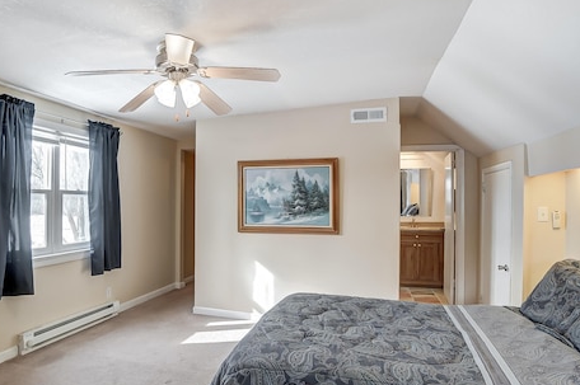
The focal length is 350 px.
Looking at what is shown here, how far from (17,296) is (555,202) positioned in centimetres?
487

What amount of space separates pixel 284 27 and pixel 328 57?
0.60m

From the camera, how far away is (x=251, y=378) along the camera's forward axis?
1554 mm

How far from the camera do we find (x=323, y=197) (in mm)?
3988

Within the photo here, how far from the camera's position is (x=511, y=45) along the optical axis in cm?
215

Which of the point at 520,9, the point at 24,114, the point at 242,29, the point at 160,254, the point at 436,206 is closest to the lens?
the point at 520,9

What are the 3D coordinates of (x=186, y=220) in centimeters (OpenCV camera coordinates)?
(-180, 49, 589)

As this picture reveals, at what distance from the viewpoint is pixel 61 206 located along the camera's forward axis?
3666mm

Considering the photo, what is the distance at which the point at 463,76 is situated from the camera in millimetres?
2840

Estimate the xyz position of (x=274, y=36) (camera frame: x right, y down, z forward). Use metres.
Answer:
(-0.11, -1.01, 2.29)

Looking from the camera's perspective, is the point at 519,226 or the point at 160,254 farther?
the point at 160,254

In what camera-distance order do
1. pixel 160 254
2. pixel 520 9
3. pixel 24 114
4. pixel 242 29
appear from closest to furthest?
1. pixel 520 9
2. pixel 242 29
3. pixel 24 114
4. pixel 160 254

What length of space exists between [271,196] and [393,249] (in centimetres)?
149

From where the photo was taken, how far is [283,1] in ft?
6.24

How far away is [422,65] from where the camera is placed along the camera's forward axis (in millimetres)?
2906

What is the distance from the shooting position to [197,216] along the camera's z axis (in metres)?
4.43

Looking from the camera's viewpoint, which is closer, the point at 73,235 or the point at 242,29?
the point at 242,29

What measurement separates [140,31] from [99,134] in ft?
7.47

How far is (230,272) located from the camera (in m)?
4.28

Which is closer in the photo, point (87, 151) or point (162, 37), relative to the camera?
point (162, 37)

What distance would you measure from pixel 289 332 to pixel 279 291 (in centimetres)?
224

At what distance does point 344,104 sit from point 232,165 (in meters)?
1.51

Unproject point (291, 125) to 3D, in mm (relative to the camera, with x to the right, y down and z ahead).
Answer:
(6, -782, 4132)
